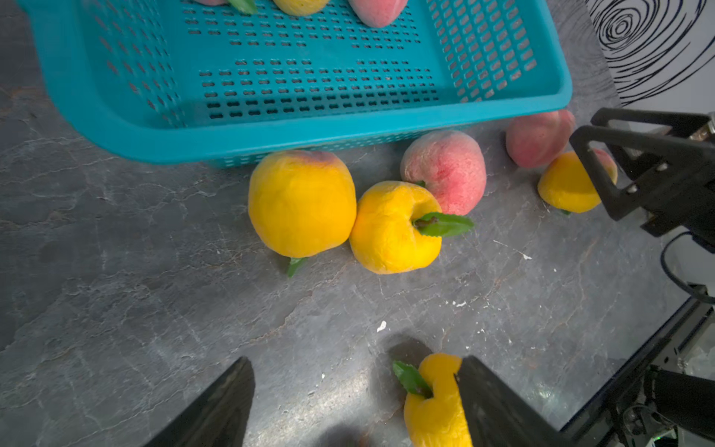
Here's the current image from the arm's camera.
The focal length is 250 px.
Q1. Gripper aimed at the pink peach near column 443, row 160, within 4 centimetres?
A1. No

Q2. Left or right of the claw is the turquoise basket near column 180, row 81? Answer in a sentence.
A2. The lateral correction needed for the turquoise basket near column 180, row 81 is to the left.

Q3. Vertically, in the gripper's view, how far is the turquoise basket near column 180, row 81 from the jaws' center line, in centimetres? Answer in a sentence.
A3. Viewed through the wrist-mounted camera, the turquoise basket near column 180, row 81 is displaced vertically from the gripper's boresight by 9.5 centimetres up.

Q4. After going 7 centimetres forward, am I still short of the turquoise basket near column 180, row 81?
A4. Yes

